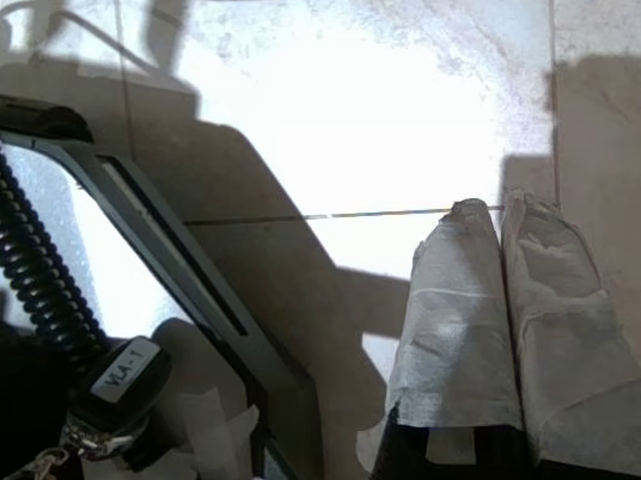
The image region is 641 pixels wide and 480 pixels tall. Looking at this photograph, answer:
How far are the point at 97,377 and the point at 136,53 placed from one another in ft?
1.060

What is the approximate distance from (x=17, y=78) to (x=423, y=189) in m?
0.330

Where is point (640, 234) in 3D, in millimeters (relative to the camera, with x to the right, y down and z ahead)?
(254, -4, 585)

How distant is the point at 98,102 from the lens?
2.097 feet

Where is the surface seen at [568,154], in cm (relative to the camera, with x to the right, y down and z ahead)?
(19.5, -6.7, 58.7)

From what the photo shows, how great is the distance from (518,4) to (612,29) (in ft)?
0.245

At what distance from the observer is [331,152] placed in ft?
2.021

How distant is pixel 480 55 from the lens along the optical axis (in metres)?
0.587

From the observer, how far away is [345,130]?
61.2cm

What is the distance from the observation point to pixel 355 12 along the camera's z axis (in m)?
0.596

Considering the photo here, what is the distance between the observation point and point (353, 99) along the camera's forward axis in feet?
1.991

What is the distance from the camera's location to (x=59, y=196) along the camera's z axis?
404mm

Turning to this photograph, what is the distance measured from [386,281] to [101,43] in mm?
289

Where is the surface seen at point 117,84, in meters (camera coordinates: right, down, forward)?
(-0.154, -0.121, 0.635)

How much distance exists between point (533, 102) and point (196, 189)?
0.275 m

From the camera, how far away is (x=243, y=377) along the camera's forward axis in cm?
42.3

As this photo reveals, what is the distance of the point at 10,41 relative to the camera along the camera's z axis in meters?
0.643

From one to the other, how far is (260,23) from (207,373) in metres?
0.303
